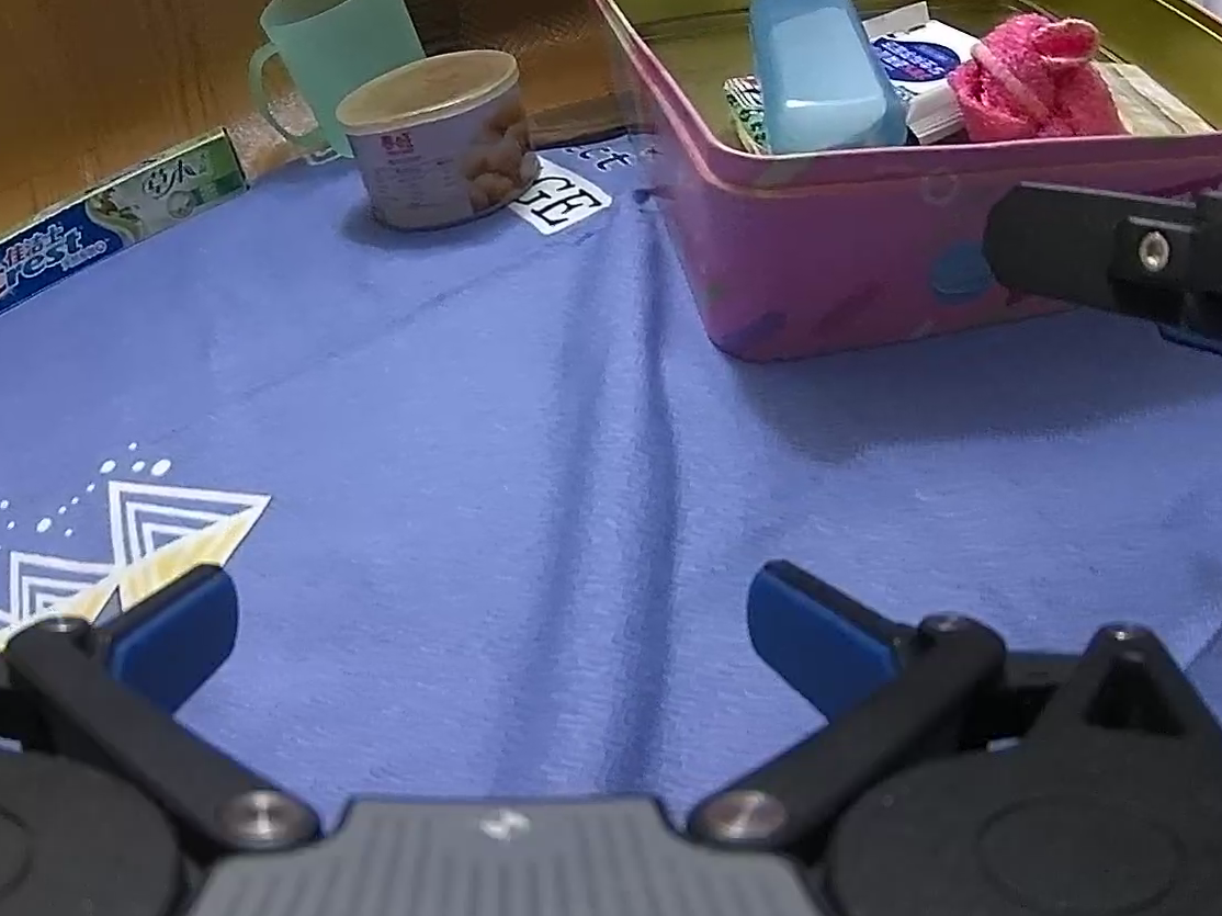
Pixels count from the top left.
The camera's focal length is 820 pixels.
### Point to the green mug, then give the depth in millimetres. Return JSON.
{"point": [339, 51], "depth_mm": 411}

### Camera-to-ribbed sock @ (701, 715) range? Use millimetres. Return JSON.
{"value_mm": null}

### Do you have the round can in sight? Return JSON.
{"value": true}

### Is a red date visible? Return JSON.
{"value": false}

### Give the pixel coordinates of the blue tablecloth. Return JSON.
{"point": [485, 418]}

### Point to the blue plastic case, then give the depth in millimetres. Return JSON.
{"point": [819, 72], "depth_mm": 270}

